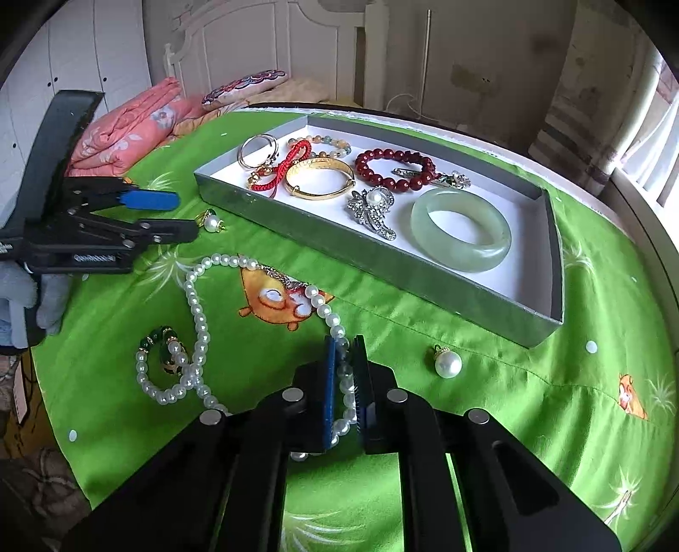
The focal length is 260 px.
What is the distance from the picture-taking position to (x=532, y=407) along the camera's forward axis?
0.10m

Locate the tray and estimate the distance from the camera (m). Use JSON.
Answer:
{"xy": [424, 280], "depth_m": 0.136}

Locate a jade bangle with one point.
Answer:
[460,229]

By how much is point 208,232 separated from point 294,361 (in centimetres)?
13.0

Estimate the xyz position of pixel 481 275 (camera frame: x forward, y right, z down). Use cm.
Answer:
(15.8, 9.4, -0.4)

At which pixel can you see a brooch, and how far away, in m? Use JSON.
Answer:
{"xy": [373, 208], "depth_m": 0.188}

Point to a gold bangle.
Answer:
(319,178)

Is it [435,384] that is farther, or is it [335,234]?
[335,234]

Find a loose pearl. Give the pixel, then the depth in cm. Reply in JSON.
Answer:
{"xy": [447, 365], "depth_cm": 11.5}

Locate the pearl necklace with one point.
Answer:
(199,323)

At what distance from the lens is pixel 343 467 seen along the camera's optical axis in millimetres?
91

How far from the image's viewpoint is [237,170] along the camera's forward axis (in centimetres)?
23.1

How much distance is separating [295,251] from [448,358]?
0.12m

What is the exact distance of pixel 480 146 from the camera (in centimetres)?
31.2

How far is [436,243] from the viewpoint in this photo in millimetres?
159

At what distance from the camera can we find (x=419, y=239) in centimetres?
17.0

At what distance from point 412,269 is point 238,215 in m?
0.14

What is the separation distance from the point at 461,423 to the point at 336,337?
0.08 m

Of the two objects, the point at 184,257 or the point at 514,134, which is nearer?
the point at 184,257

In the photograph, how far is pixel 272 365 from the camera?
0.408 ft

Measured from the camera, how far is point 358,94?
88.9 centimetres

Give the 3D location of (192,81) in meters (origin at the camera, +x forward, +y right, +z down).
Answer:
(1.102, -0.965, -1.290)

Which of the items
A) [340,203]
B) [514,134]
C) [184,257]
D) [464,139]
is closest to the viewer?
[184,257]
